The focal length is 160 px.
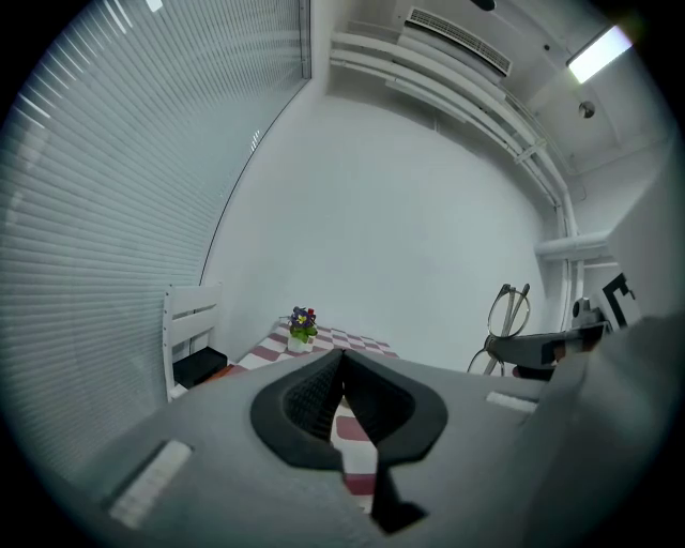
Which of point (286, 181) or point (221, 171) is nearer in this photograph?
point (221, 171)

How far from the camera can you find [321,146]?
3.174ft

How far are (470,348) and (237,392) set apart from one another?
1530mm

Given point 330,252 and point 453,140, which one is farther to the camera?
point 453,140

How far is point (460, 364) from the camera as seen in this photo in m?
1.00

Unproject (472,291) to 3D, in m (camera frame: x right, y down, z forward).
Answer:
(0.989, 0.143, 1.027)

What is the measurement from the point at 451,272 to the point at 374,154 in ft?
3.30

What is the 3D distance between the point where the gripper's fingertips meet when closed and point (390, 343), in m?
0.98

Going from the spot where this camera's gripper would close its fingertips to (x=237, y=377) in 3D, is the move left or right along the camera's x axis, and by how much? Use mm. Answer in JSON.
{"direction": "left", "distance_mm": 59}

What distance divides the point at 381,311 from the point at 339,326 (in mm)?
269

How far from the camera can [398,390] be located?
0.199 feet

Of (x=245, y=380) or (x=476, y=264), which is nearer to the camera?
(x=245, y=380)

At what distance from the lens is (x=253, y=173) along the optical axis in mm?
727

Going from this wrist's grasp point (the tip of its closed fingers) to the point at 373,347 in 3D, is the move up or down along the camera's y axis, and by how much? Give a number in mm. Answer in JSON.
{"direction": "down", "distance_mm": 338}

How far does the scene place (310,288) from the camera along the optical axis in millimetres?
931

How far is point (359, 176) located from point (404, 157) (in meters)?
0.42

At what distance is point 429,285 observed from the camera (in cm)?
99.5

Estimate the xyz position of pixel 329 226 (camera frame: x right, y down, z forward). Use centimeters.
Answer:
(-7.7, -28.1, 95.1)

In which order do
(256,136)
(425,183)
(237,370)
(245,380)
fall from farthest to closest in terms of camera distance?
(425,183), (256,136), (237,370), (245,380)

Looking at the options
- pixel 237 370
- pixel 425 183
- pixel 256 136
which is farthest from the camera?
pixel 425 183

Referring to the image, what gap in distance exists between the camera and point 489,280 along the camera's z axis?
1.05 m

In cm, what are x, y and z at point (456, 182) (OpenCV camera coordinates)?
(93.4, -73.8, 105.6)

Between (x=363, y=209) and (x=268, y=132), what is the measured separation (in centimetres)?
72.5

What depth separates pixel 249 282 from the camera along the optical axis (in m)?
0.90

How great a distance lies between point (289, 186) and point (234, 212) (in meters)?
0.39

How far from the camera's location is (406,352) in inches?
37.87

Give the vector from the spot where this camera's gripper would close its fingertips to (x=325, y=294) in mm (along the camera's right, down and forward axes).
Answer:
(-101, 76, 827)
